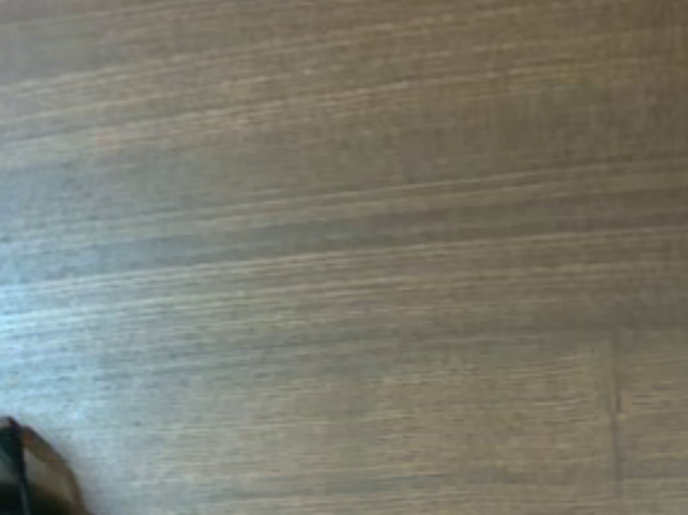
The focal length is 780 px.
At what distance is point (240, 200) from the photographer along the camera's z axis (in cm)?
33.8

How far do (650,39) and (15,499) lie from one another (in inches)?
13.06

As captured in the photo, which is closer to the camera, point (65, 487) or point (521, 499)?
point (521, 499)

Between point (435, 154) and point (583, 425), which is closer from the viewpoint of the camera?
point (583, 425)

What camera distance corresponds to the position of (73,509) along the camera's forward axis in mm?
337

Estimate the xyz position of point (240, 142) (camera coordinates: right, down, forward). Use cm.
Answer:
(-4.4, -4.9, 34.1)

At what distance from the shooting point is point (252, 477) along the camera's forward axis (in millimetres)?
324

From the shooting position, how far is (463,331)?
1.035 feet

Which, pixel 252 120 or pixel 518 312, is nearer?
pixel 518 312

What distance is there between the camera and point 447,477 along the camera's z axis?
31.0 cm

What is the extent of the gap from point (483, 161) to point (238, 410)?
14.6 cm

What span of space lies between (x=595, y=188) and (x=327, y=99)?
0.390 ft

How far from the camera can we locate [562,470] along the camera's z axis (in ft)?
0.99

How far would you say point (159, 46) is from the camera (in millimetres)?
352

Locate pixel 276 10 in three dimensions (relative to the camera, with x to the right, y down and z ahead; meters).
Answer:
(-0.028, -0.107, 0.344)

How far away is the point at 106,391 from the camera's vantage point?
1.114ft

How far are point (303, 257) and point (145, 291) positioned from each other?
0.07m

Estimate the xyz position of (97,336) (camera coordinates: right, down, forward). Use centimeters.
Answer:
(-10.6, 3.4, 34.3)

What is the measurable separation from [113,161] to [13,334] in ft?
0.29

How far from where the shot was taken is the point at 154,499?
331 mm

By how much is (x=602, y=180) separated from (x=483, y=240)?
54 millimetres
